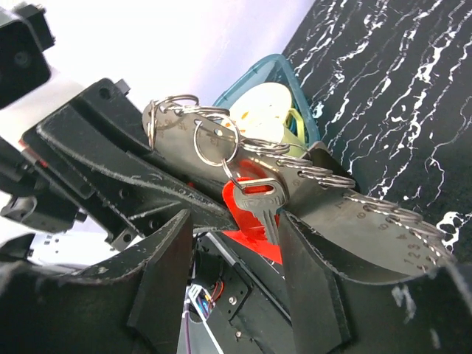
[request] Are the fingers to the left of the silvery stamped key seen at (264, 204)?
Options: Yes | No
[reply] Yes
[request] Please determine whether the red tag exceeds 1 centimetre in straight-line distance from the gripper's fingertips.
Options: Yes | No
[reply] Yes
